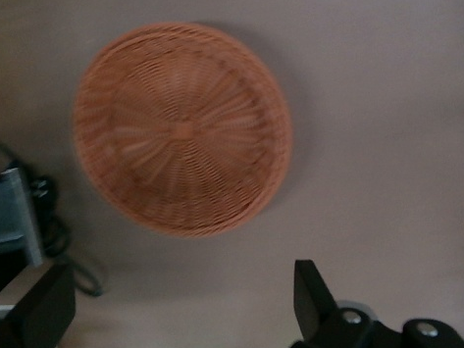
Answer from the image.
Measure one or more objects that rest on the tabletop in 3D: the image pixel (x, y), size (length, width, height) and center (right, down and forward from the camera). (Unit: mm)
- brown wicker basket: [181, 128]; [283, 282, 58]; [-65, -57, 523] mm

